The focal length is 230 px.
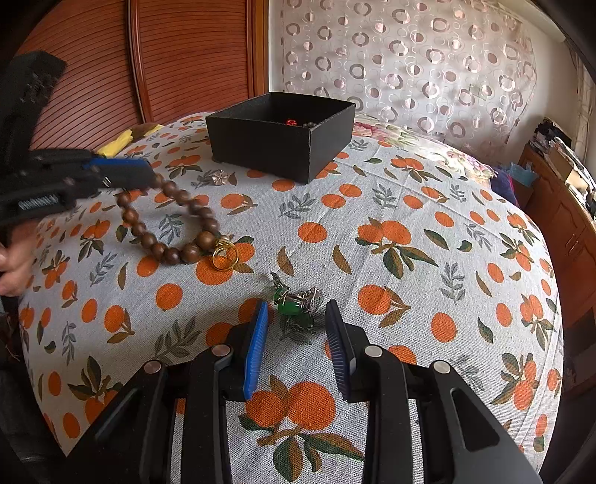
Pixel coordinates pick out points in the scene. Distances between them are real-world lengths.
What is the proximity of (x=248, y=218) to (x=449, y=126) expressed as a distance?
2074 mm

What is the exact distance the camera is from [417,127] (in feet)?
5.188

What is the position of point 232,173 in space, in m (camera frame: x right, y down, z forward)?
(-0.067, -0.081, 0.224)

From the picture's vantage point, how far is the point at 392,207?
0.191 m

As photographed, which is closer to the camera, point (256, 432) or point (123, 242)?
point (256, 432)

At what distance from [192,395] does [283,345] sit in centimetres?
6.9

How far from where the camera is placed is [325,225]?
17.5cm

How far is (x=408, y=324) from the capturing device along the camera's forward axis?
0.402ft

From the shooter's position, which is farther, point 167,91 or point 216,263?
point 167,91

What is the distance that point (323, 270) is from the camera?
14.9cm

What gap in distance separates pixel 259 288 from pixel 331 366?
2.49 inches

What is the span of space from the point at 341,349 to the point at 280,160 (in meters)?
0.173

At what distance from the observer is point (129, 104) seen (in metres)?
0.581

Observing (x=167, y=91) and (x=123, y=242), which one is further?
(x=167, y=91)

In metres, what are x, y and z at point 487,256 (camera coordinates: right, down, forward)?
(0.173, 0.005, 0.156)

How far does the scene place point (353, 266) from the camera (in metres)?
0.150

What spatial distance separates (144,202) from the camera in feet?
0.654
